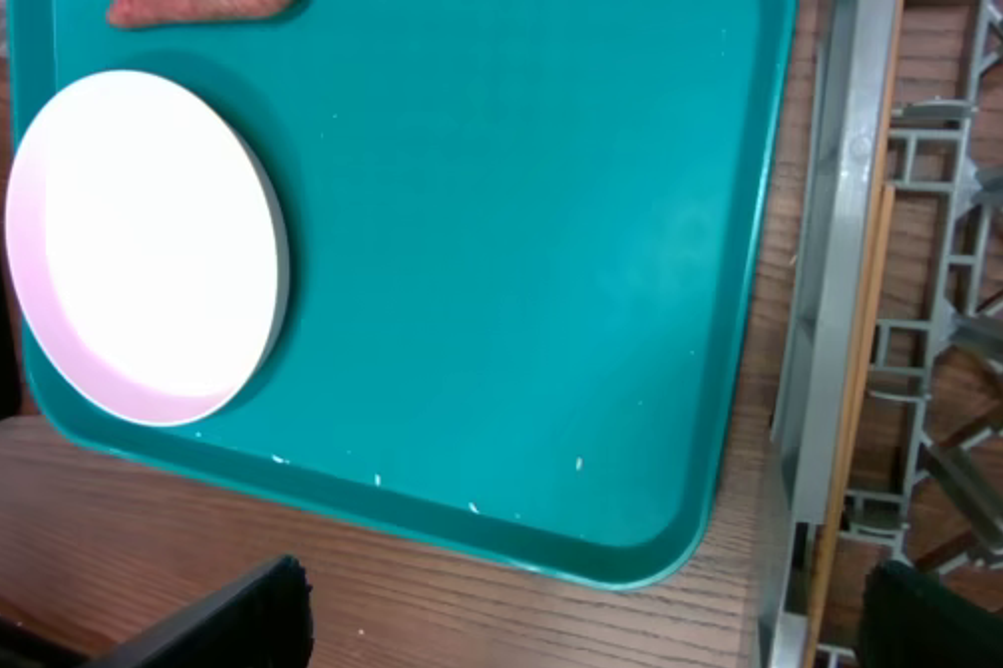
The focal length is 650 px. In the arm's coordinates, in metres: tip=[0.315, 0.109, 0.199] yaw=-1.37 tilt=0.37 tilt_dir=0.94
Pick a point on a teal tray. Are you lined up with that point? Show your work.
Teal tray: pixel (511, 146)
Going straight down, the gripper lands at: (699, 364)
Gap right in the image ~ -0.089 m
Gap up in the image ~ 0.097 m
Image right, in the arm's axes = (cos(yaw), sin(yaw)) = (cos(-1.37), sin(-1.37)) = (0.199, -0.980)
Image up, in the arm's axes = (-sin(yaw), cos(yaw)) = (0.980, 0.199)
Move = gap right * image right + gap up * image up = -0.089 * (0.199, -0.980) + 0.097 * (0.980, 0.199) = (0.077, 0.107) m
Target = tip + move = (0.315, 0.109) + (0.077, 0.107) = (0.392, 0.216) m
Length of the move = sqrt(0.077**2 + 0.107**2) = 0.132 m
Lined up (within 0.02 m)? 0.132 >= 0.02, so no
